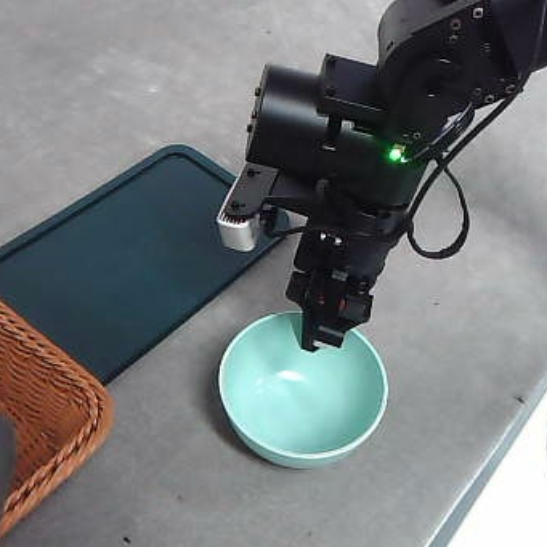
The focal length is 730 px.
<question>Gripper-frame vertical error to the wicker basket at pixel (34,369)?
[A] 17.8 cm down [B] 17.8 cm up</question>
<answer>[A] 17.8 cm down</answer>
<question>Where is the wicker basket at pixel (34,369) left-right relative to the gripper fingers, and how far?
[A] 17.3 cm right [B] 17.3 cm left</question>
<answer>[B] 17.3 cm left</answer>
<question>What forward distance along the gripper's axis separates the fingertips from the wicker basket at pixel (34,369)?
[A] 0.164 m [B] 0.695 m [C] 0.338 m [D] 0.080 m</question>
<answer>[C] 0.338 m</answer>
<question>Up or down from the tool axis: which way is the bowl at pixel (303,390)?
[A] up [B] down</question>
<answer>[B] down</answer>
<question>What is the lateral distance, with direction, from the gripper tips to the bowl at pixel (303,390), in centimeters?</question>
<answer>1.4 cm right</answer>
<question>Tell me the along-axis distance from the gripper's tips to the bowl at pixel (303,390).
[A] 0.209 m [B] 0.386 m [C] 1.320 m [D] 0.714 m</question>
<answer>[B] 0.386 m</answer>
